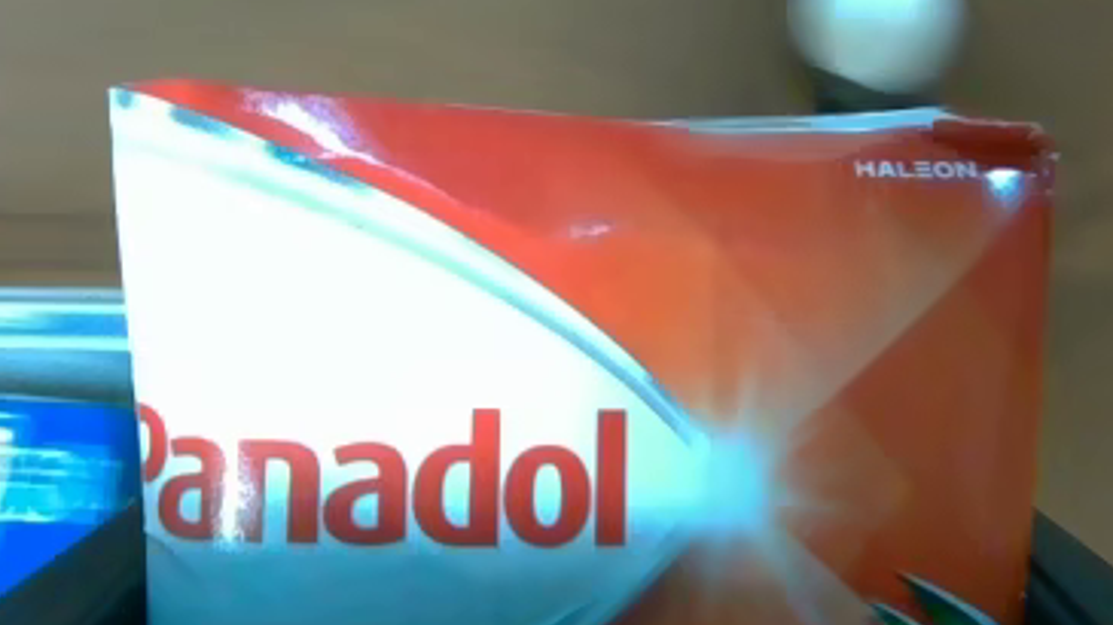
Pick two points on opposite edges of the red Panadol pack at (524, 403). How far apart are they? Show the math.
Real span ~ 6.3 cm
Edge pixels: (141, 403), (1038, 403)
Span in pixels = 1038 - 141 = 897 px
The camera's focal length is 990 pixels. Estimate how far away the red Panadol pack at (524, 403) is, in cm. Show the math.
Distance from the camera = focal length * real span / span in pixels = 990 * 6.3 / 897 = 7.0 cm
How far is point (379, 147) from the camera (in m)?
0.07
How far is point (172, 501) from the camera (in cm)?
6.7
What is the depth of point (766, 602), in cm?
6.8
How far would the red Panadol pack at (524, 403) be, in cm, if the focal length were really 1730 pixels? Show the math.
Distance from the camera = focal length * real span / span in pixels = 1730 * 6.3 / 897 = 12.2 cm
